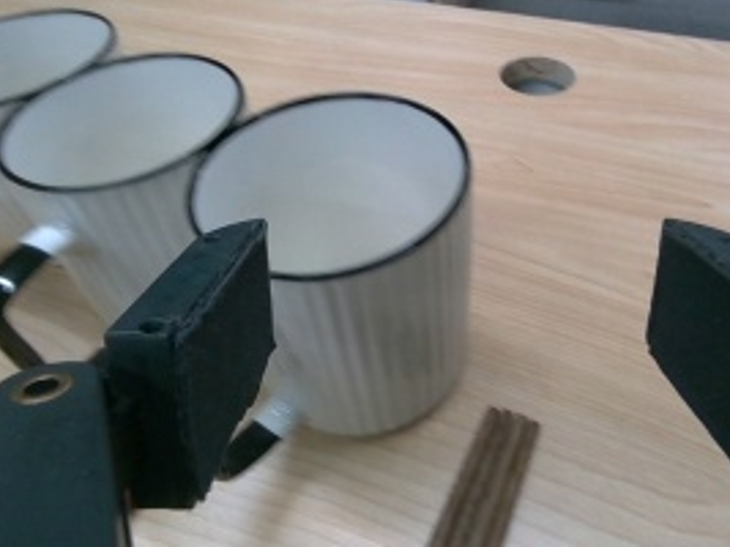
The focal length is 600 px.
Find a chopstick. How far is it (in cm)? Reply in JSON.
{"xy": [490, 477], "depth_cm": 20.4}
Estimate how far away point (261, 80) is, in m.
0.414
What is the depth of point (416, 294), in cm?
16.8
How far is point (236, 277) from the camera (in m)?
0.080
